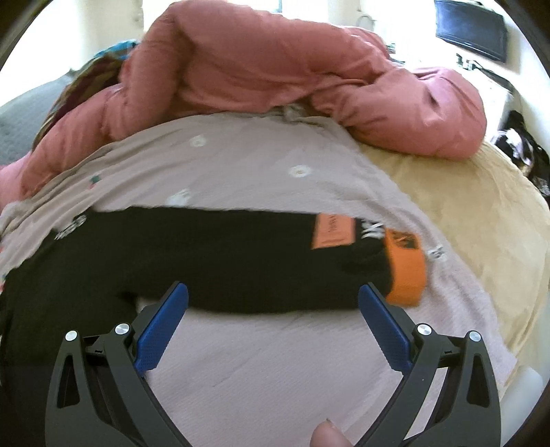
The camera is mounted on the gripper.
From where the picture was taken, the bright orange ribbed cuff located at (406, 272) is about 16.6 cm away.
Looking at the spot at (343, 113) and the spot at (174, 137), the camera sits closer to the spot at (343, 113).
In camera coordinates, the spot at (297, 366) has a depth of 13.4 cm.
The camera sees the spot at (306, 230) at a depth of 22.8 cm.
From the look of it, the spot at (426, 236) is 20.0 cm from the camera.
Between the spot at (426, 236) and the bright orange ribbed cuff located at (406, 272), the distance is 7.3 cm.
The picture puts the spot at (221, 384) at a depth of 12.6 cm.
